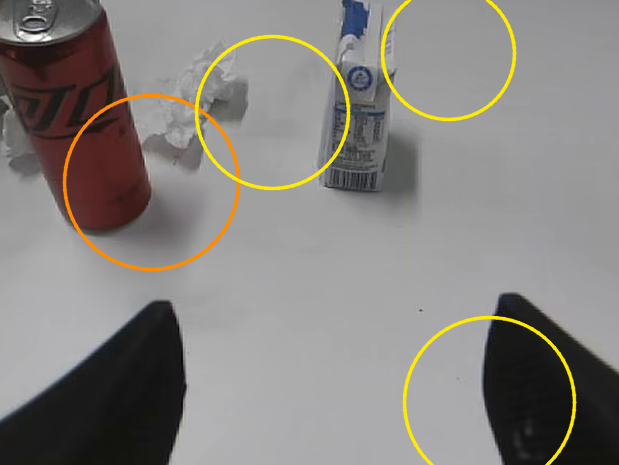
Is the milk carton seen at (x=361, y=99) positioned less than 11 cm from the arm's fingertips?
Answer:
No.
